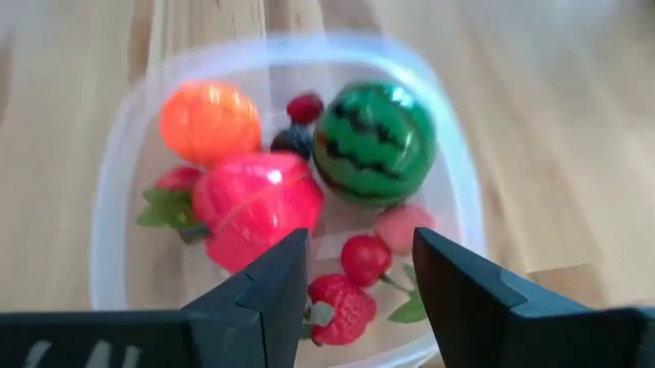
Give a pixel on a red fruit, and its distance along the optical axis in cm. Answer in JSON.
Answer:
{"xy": [256, 204], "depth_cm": 13.8}

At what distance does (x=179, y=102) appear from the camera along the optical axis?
0.160m

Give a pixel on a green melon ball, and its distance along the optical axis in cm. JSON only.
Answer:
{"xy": [374, 143], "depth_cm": 13.9}

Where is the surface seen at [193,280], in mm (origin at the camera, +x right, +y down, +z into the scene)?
(-75, 52, 181)

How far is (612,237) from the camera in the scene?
0.632ft

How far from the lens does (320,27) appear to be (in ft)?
0.805

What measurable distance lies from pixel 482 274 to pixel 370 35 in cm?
21.3

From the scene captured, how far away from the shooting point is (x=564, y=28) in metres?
0.246

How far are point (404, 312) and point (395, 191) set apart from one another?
2.78 inches

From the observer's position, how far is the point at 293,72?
0.745 feet

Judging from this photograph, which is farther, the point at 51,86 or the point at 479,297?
the point at 51,86

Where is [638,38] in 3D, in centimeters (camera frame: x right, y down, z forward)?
(22.5, -10.9, 24.3)

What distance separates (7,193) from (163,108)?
126 mm

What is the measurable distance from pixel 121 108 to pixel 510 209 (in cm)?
25.6

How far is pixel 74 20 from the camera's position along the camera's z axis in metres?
0.255

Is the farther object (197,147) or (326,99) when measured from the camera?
(326,99)

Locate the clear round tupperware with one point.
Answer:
(108, 214)

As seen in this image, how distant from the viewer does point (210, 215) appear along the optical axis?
0.467 feet

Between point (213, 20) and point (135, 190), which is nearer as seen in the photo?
point (135, 190)

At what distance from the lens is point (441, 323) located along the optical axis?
0.085m
